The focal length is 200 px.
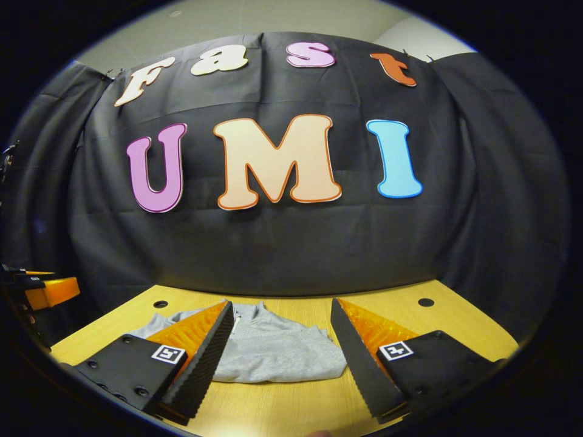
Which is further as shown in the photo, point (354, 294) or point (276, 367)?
point (354, 294)

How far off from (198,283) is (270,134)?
60.9cm

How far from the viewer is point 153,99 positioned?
46.2 cm

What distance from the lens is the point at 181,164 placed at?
20.60 inches

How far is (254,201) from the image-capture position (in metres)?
0.55

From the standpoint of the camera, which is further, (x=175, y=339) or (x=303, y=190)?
(x=303, y=190)

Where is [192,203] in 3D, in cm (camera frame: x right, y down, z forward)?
(-30.7, -5.6, 54.7)

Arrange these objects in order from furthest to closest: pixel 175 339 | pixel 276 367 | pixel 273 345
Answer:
pixel 273 345 > pixel 276 367 > pixel 175 339

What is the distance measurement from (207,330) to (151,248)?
25.59 inches

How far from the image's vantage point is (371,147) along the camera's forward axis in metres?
0.55

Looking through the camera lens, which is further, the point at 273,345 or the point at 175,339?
the point at 273,345

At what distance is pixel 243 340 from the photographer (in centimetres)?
34.3

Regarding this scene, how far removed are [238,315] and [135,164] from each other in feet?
2.14

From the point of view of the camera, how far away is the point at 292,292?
1.903ft

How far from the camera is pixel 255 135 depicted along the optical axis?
53.2cm

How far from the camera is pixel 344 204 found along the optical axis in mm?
557

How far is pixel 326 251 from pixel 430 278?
1.442 feet

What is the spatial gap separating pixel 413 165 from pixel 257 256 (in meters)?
0.62

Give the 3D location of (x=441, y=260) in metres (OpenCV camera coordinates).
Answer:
(0.561, 0.169, 0.551)

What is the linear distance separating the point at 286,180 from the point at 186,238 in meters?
0.38

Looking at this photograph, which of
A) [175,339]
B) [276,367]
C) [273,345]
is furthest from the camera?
[273,345]

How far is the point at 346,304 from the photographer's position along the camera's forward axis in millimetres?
124

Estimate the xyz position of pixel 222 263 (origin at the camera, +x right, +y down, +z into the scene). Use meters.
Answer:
(-0.219, 0.164, 0.578)
